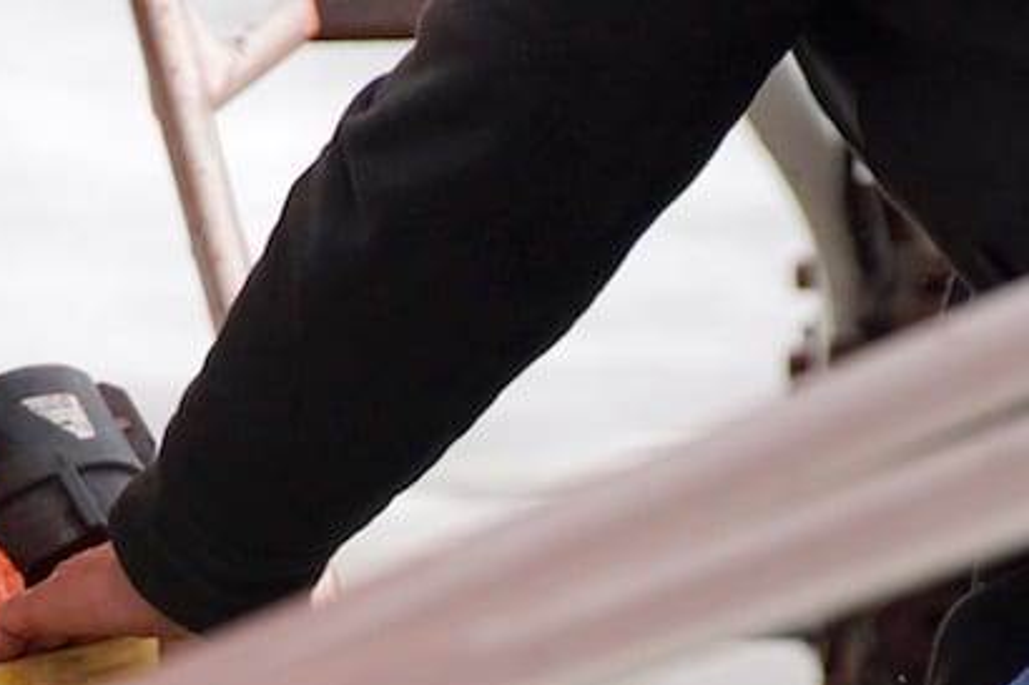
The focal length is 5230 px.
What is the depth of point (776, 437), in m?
1.355
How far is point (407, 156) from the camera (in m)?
1.926
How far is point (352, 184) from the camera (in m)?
1.949
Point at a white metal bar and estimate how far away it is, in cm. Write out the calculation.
Location: (811, 186)
Opposite edges: (779, 63), (857, 332)
Size in the image = sqrt((857 - 779)^2 + (332 - 63)^2) = 280 px
Real size ≈ 17.2 cm
Depth = focal length * real size / size in the image = 5230 * 17.2 / 280 = 321.3 cm
